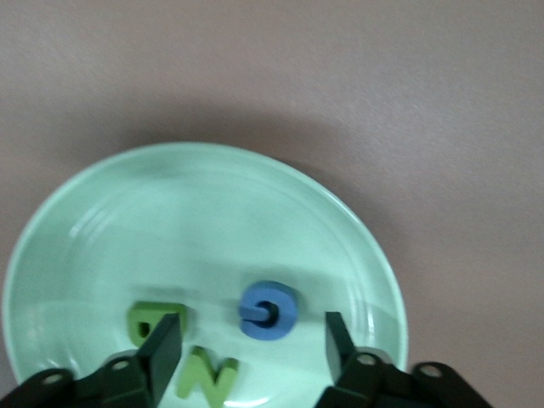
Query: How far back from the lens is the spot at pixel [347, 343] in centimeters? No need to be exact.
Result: 12 cm
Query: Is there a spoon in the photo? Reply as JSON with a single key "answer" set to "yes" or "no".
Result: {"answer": "no"}
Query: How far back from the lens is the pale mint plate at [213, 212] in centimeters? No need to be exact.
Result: 17 cm
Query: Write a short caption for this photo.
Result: Robot gripper over toy letters on a mint plate
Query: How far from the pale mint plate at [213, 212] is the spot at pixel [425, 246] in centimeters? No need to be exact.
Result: 11 cm
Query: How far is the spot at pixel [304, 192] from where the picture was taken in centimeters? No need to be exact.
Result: 15 cm
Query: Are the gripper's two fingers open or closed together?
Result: Open
